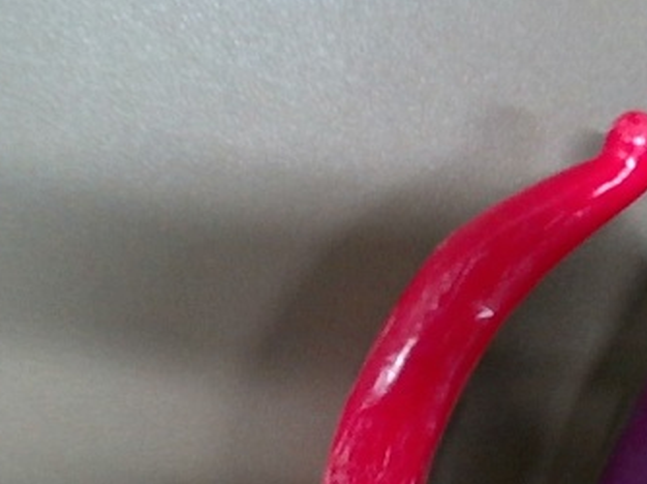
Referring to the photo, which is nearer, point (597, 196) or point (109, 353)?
point (597, 196)

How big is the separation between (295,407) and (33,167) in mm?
61

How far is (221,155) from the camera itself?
13.3 centimetres

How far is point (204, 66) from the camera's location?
5.12 inches

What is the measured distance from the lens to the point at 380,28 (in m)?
0.13

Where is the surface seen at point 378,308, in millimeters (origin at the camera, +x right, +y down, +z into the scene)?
(10, 12, 138)

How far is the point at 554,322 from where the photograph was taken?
0.458ft

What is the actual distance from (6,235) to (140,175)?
2.5 cm

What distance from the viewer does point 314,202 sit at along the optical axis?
134mm

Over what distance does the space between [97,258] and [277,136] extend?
3.8 centimetres

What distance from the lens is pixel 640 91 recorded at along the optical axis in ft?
0.44

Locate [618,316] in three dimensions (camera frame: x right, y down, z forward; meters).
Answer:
(0.057, 0.014, 0.140)

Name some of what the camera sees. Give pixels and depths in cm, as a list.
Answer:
- red chili pepper (415, 417): 11.9 cm

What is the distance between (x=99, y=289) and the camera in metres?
0.14

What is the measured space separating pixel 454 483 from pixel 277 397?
39 mm

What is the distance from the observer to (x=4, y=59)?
0.423ft

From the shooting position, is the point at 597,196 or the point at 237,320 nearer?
the point at 597,196
